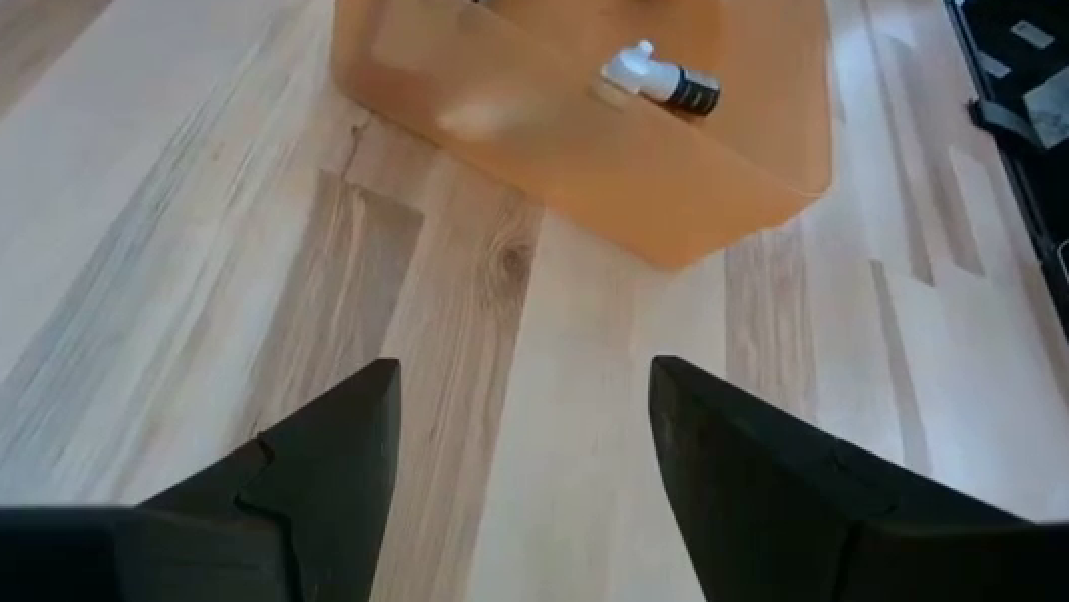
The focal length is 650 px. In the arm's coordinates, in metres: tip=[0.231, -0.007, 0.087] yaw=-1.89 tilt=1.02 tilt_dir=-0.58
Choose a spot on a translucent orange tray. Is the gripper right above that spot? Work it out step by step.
Translucent orange tray: at (474, 71)
Going straight down, the gripper lands at: (383, 526)
Error right in the image ≈ 0.005 m
Error up in the image ≈ 0.131 m
Image right, in the arm's axes = (cos(yaw), sin(yaw)) = (cos(-1.89), sin(-1.89)) = (-0.314, -0.949)
Image up, in the arm's axes = (-sin(yaw), cos(yaw)) = (0.949, -0.314)
Move = error right · image right + error up · image up = 0.005 · (-0.314, -0.949) + 0.131 · (0.949, -0.314) = (0.123, -0.046) m
New position = tip + move = (0.231, -0.007) + (0.123, -0.046) = (0.354, -0.053) m
Distance to move = √(0.123² + (-0.046)²) = 0.131 m
Lined up (within 0.02 m)? 0.131 ≥ 0.02, so no
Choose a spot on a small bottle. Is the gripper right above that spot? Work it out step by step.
Small bottle: at (674, 87)
Going straight down, the gripper lands at: (383, 526)
Error right in the image ≈ 0.118 m
Error up in the image ≈ 0.204 m
Image right, in the arm's axes = (cos(yaw), sin(yaw)) = (cos(-1.89), sin(-1.89)) = (-0.314, -0.949)
Image up, in the arm's axes = (-sin(yaw), cos(yaw)) = (0.949, -0.314)
Move = error right · image right + error up · image up = 0.118 · (-0.314, -0.949) + 0.204 · (0.949, -0.314) = (0.157, -0.176) m
New position = tip + move = (0.231, -0.007) + (0.157, -0.176) = (0.388, -0.183) m
Distance to move = √(0.157² + (-0.176)²) = 0.236 m
Lined up (within 0.02 m)? 0.236 ≥ 0.02, so no
